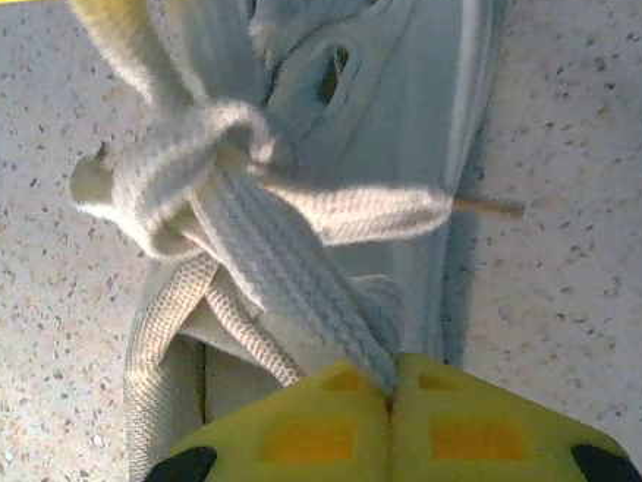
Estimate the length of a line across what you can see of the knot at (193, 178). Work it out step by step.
Physical size ~ 3.3 cm
Endpoints: (110, 220), (274, 138)
Size in the image = sqrt((274 - 110)**2 + (220 - 138)**2) = 183 px
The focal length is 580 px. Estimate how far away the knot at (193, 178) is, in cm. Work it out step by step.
Distance from the camera = focal length * physical size / size in the image = 580 * 3.3 / 183 = 10.5 cm
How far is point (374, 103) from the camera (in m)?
0.139
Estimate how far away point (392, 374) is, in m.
0.081
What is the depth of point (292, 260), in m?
0.090
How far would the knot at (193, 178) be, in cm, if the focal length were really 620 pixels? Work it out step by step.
Distance from the camera = focal length * physical size / size in the image = 620 * 3.3 / 183 = 11.2 cm
